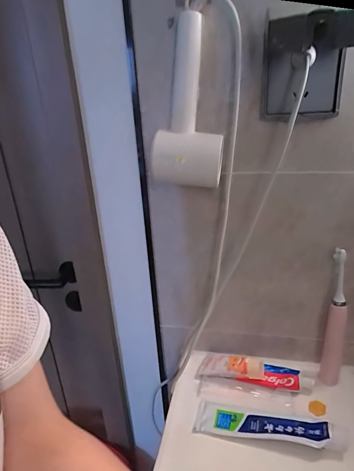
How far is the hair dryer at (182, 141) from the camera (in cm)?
45.1
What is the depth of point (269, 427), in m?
0.50
